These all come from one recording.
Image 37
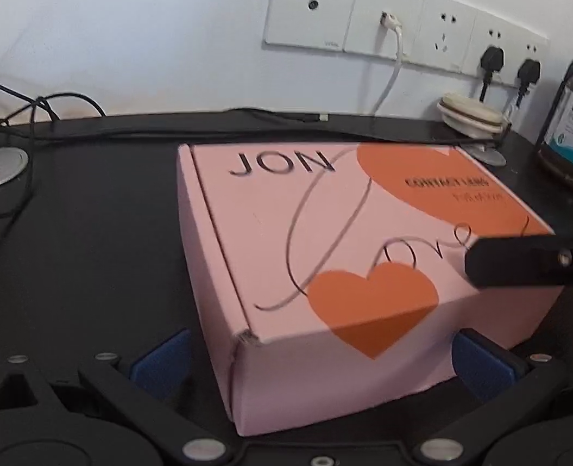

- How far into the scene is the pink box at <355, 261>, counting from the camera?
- 14.4 cm.
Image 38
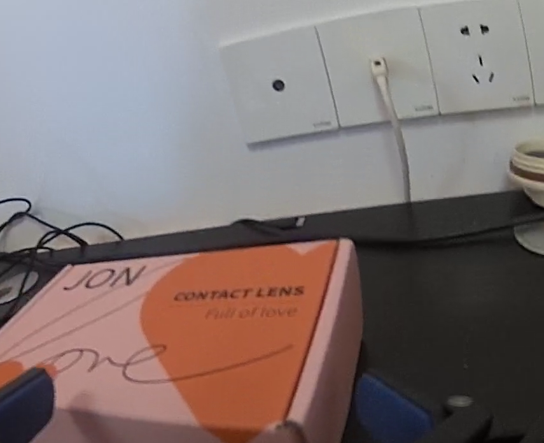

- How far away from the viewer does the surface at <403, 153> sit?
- 36.3 cm.
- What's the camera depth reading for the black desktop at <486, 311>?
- 24.0 cm.
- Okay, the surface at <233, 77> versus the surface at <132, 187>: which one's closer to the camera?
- The surface at <233, 77>.
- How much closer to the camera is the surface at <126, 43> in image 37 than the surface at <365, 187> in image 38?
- 8.1 cm.
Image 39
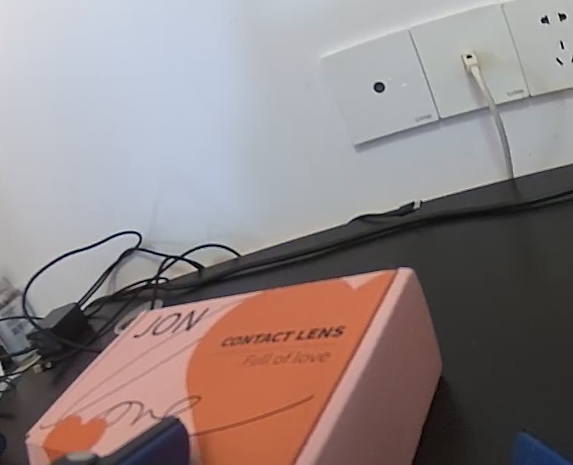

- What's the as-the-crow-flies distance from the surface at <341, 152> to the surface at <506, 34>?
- 19.3 cm.
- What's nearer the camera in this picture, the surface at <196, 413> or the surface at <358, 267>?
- The surface at <196, 413>.
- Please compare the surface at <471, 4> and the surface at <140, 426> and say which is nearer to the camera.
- The surface at <140, 426>.
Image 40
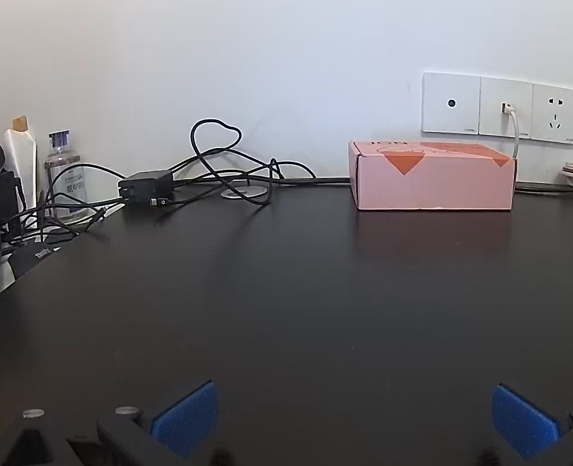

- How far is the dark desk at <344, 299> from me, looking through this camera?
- 26.3 cm.
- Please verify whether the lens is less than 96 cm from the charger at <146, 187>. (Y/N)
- Y.
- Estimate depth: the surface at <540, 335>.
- 20.2 cm.
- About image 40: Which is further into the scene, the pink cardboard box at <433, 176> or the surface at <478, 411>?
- The pink cardboard box at <433, 176>.
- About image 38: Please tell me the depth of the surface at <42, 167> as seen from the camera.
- 48.8 cm.
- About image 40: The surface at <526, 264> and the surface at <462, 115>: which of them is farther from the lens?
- The surface at <462, 115>.
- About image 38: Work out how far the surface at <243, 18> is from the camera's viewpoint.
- 37.9 cm.
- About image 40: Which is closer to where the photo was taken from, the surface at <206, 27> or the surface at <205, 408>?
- The surface at <205, 408>.
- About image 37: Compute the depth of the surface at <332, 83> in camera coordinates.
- 42.8 cm.
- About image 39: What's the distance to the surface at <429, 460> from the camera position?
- 17.4 cm.
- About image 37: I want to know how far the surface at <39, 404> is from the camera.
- 6.9 cm.
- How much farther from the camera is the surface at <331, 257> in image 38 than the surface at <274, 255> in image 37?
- 5.3 cm.
